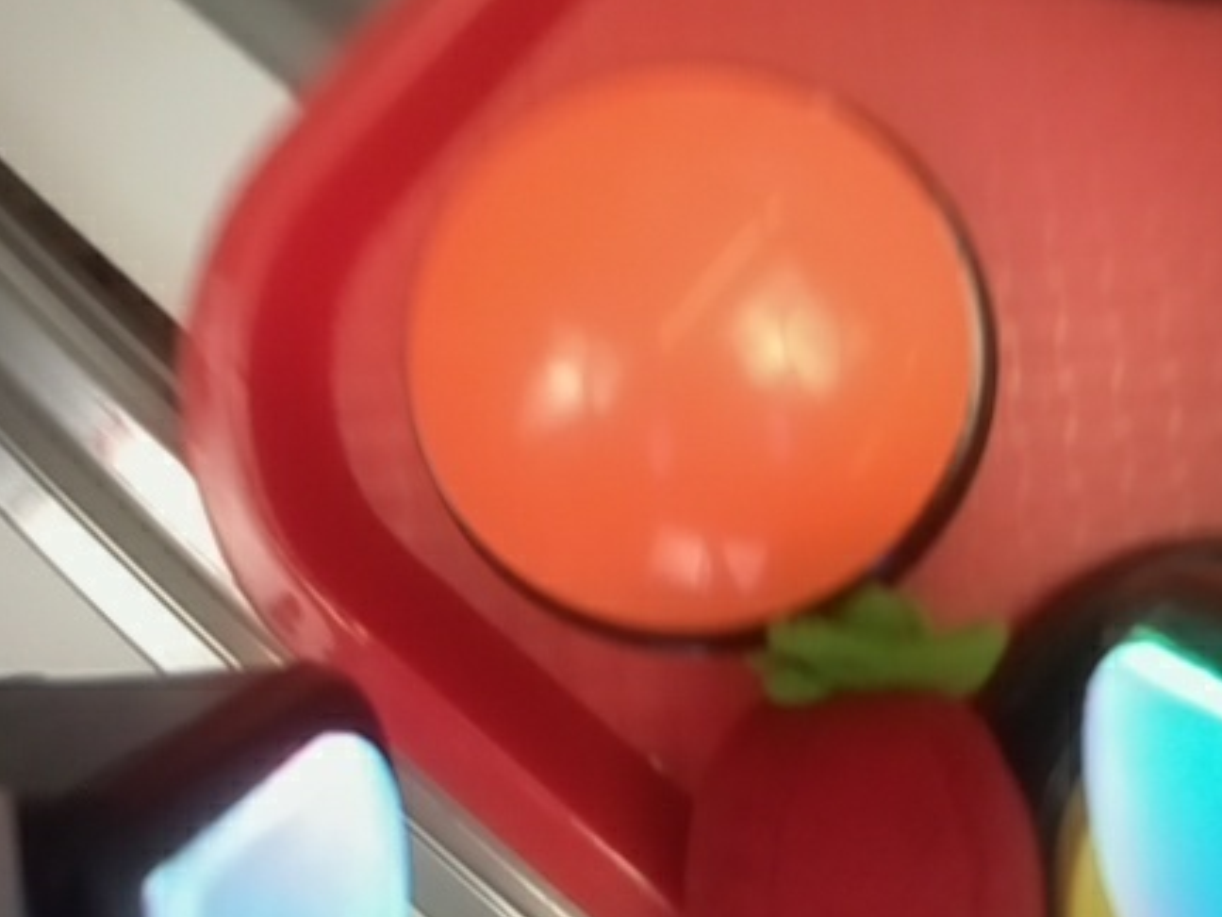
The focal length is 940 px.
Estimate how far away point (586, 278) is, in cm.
11.4
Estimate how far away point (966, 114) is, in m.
0.15
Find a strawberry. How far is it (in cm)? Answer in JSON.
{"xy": [866, 873], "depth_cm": 10.1}
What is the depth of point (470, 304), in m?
0.12
